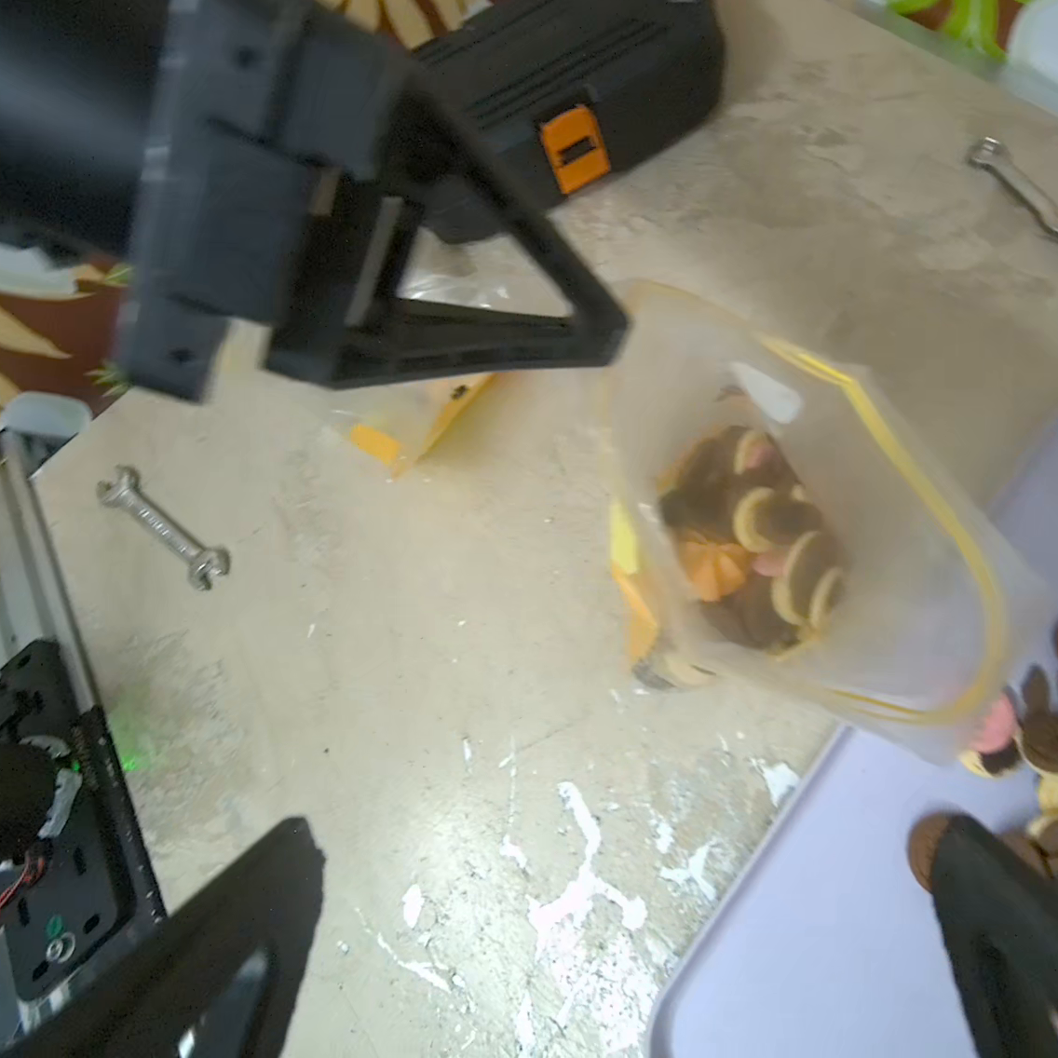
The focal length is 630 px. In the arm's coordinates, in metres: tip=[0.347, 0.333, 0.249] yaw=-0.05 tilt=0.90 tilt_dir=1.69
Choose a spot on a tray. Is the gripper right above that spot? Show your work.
Tray: pixel (816, 967)
Where the gripper would land: (729, 817)
Offset right in the picture ≈ 0.035 m
Offset up in the picture ≈ -0.054 m
Picture right, in the arm's axes = (cos(yaw), sin(yaw)) = (cos(-0.05), sin(-0.05)) = (0.999, -0.050)
Picture up, in the arm's axes = (-sin(yaw), cos(yaw)) = (0.050, 0.999)
Move = offset right * picture right + offset up * picture up = 0.035 * (0.999, -0.050) + (-0.054) * (0.050, 0.999) = (0.032, -0.056) m
Goal = tip + move = (0.347, 0.333) + (0.032, -0.056) = (0.379, 0.277) m
Length of the move = sqrt(0.032^2 + (-0.056)^2) = 0.064 m
Lined up (within 0.02 m)? 0.064 >= 0.02, so no
